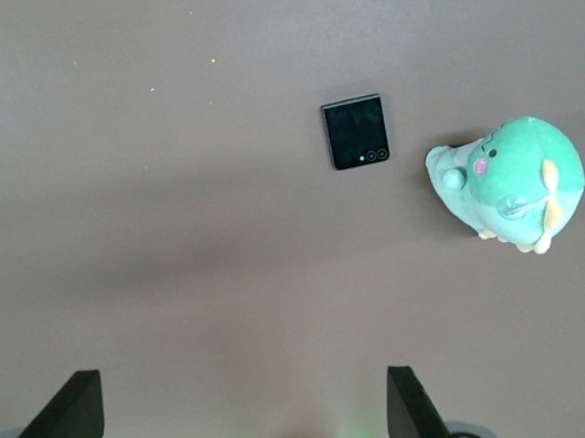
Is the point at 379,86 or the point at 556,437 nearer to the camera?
the point at 379,86

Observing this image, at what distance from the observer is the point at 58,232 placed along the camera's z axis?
24.71 inches

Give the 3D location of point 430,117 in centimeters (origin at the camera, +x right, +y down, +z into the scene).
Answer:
(17.1, -12.6, 60.0)

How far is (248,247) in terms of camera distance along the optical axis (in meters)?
0.64

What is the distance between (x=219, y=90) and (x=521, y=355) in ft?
1.80

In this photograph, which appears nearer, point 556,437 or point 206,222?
point 206,222

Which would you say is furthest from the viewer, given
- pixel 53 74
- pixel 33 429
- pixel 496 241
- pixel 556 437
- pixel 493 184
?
pixel 556 437

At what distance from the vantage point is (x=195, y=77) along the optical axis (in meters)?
0.58

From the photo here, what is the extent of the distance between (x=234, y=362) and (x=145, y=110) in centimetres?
36.4

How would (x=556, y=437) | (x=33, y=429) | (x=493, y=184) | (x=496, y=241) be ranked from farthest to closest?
(x=556, y=437), (x=496, y=241), (x=493, y=184), (x=33, y=429)

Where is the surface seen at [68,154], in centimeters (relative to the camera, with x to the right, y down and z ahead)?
(-28.5, -8.2, 60.0)

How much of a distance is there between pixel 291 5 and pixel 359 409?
55.8 centimetres

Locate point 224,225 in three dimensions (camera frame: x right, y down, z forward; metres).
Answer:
(-0.089, 0.008, 0.631)

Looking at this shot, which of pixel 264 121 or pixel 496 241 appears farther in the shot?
pixel 496 241

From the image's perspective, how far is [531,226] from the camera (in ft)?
1.52

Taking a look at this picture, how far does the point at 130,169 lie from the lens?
23.91 inches

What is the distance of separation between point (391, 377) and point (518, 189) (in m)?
0.36

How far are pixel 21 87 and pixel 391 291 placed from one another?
0.54 metres

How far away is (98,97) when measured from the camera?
58.2cm

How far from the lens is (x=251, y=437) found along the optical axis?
72.0 centimetres

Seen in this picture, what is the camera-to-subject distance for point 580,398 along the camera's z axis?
71.4 centimetres

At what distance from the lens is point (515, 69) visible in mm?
586
